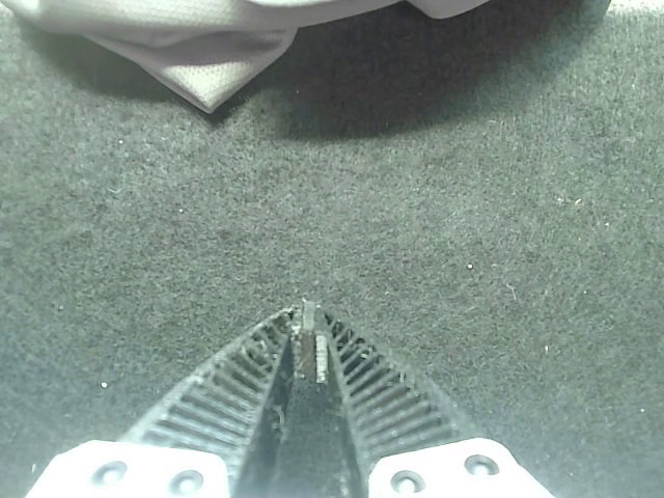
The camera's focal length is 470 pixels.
1. Using depth, how far is the surface at (284, 248) from the surface at (317, 264)?
1.2 cm
2. Depth to the surface at (284, 248), please.
(1) 30.8 cm (2) 14.9 cm (3) 63.8 cm (4) 7.2 cm
2
3. Let me know the depth of the surface at (188, 271).
(1) 14.7 cm (2) 7.1 cm (3) 30.4 cm (4) 63.2 cm
1
4. Give the 3D distance separating the surface at (447, 171) and the surface at (170, 383).
(1) 10.9 cm (2) 5.0 cm
1
5. What's the camera's distance to the surface at (32, 99)?
(1) 10.5 cm (2) 15.3 cm
2
6. I need to know if the surface at (447, 171) is closer than 7 cm to the camera.
(1) No (2) Yes
1
7. What's the camera depth reading for the surface at (204, 171)?
(1) 26.7 cm (2) 4.9 cm (3) 8.6 cm (4) 15.1 cm
4
8. Depth to the surface at (170, 383), please.
(1) 14.1 cm (2) 30.7 cm
1
